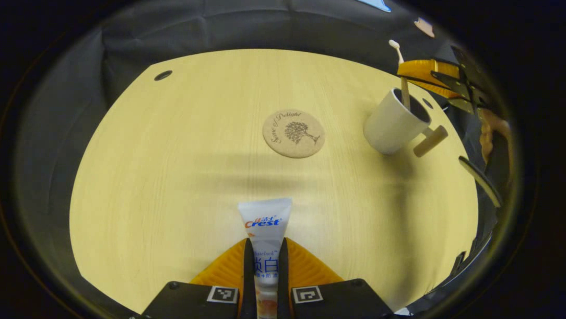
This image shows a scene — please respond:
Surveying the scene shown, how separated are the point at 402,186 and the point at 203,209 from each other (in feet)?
1.14

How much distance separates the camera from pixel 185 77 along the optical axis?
336 millimetres

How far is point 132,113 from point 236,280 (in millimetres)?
430

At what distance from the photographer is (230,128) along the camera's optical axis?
10.67 inches

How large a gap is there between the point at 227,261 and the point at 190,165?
0.629ft

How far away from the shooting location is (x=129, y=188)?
18.8 cm

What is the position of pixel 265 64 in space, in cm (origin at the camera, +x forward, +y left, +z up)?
(37.9, 3.9, 29.1)

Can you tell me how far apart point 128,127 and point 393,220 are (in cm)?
56.0

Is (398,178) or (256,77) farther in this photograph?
(256,77)

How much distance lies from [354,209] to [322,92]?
0.28m

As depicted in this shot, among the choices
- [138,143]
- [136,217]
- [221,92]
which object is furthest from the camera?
[221,92]

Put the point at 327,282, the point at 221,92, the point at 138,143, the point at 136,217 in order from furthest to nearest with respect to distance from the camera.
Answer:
the point at 221,92 → the point at 138,143 → the point at 136,217 → the point at 327,282

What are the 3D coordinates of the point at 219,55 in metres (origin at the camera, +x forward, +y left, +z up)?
(0.393, 0.182, 0.369)

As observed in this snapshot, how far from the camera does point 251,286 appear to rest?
2.57 inches

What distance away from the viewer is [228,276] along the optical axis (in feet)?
0.24

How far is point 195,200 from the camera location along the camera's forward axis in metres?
0.21

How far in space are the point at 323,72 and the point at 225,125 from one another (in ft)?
1.03

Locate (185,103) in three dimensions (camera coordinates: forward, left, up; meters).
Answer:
(0.291, 0.199, 0.138)

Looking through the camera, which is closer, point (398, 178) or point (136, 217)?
point (136, 217)

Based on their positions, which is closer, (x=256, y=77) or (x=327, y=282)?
(x=327, y=282)

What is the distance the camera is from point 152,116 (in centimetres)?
26.4

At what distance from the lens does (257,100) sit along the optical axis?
31.0 cm

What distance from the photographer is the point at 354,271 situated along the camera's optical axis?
7.00 inches
